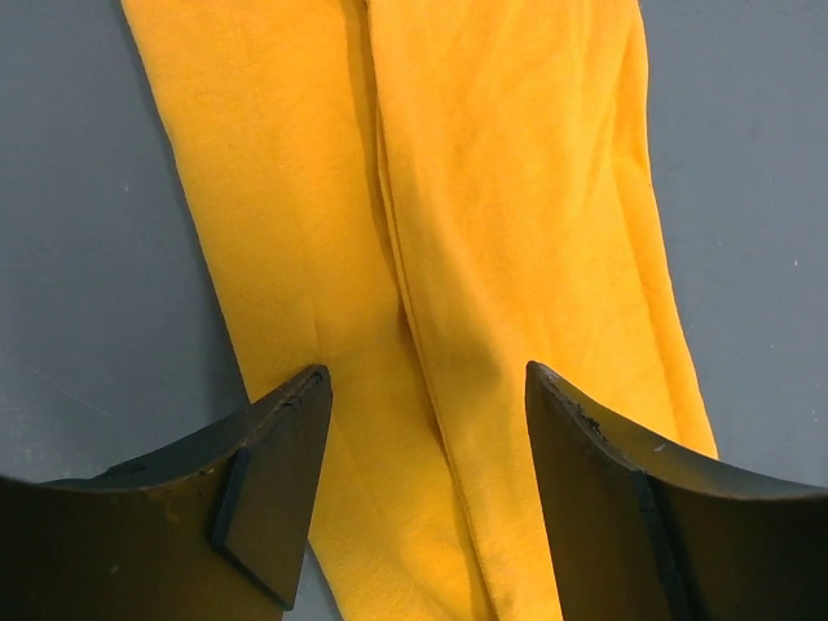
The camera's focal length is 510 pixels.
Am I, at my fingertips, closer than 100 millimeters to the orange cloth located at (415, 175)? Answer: yes
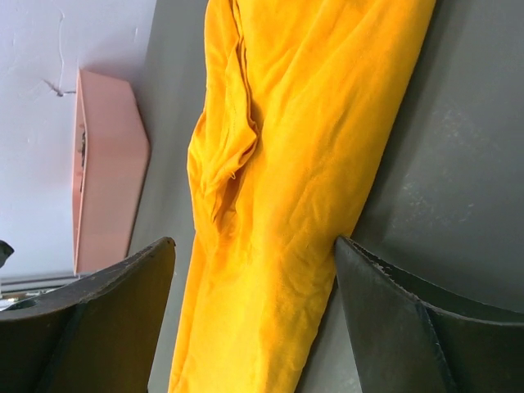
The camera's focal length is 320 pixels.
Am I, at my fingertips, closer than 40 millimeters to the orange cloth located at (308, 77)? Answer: no
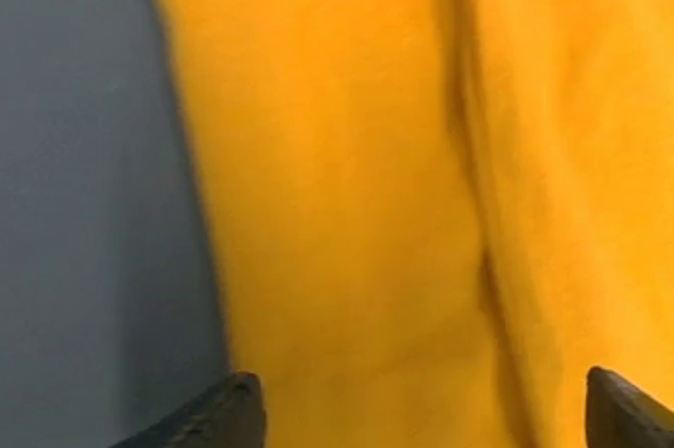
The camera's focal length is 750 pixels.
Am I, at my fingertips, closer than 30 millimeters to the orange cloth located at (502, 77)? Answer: no
